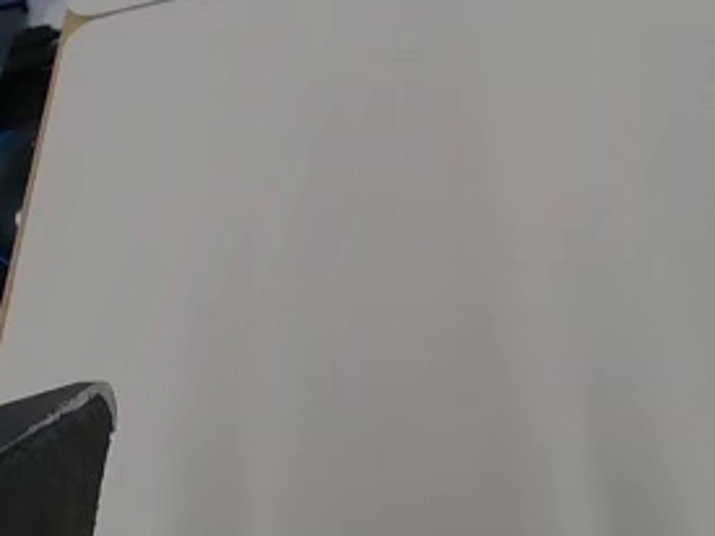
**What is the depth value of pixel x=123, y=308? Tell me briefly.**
Estimated at 10.6 inches.

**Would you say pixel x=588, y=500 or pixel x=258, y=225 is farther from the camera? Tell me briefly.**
Pixel x=258, y=225.

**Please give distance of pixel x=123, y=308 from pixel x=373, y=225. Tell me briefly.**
Somewhere around 2.7 inches.

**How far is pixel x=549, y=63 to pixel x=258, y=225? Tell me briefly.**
About 3.6 inches, straight-line.

